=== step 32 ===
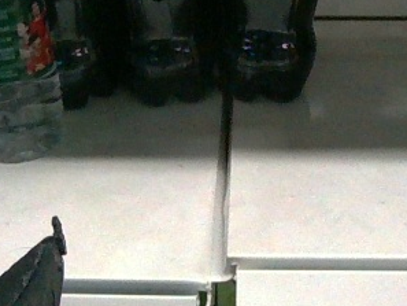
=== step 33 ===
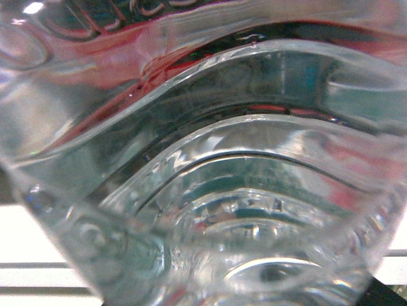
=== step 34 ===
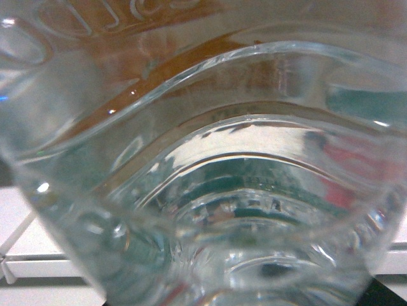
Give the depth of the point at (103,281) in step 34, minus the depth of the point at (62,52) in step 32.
-22.5 centimetres
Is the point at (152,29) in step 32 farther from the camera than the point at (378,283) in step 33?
yep
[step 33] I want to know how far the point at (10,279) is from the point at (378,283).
approx. 40.8 centimetres
